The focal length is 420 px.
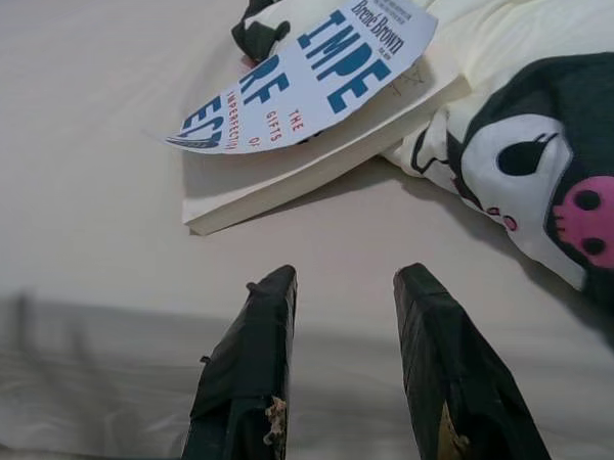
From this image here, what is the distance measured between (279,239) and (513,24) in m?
0.192

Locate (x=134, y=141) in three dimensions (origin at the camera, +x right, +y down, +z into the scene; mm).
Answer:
(-155, -80, 369)

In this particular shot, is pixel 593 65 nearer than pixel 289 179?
Yes

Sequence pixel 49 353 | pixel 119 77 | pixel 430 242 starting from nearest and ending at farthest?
pixel 430 242, pixel 49 353, pixel 119 77

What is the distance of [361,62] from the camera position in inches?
10.59

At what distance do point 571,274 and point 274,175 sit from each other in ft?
0.589

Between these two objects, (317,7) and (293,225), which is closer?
(293,225)

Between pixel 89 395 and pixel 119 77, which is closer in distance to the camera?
pixel 89 395

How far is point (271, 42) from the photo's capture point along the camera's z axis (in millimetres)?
371

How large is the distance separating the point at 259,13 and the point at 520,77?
0.917 feet

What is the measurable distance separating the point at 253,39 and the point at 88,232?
23.5cm

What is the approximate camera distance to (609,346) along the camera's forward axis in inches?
7.80

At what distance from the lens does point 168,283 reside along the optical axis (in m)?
0.264

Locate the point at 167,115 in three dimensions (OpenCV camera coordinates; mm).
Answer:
(-133, -110, 392)

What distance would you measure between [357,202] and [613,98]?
14.6cm

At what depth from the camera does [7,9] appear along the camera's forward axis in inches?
32.24

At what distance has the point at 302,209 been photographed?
0.285m

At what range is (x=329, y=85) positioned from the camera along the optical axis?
0.275 metres

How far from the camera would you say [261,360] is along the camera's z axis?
2.75 inches

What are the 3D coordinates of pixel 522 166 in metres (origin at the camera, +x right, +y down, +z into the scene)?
(0.104, -0.031, 0.199)

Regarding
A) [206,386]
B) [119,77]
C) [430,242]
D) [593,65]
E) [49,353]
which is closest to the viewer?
[206,386]

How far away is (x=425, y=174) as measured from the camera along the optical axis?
0.873ft
